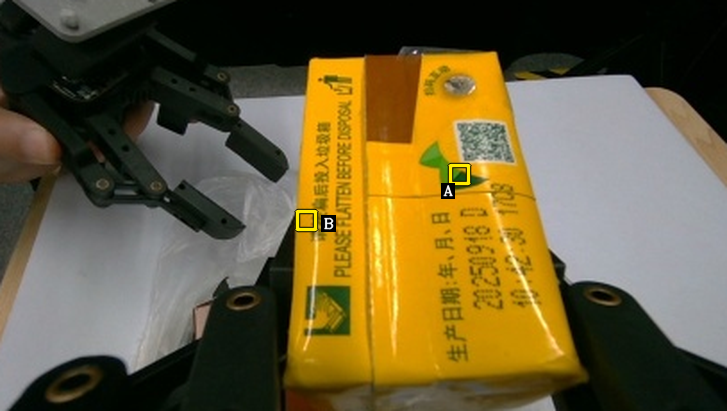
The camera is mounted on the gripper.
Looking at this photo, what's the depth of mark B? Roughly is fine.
75mm

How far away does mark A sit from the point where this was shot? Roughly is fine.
78mm

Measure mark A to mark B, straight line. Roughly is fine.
32mm

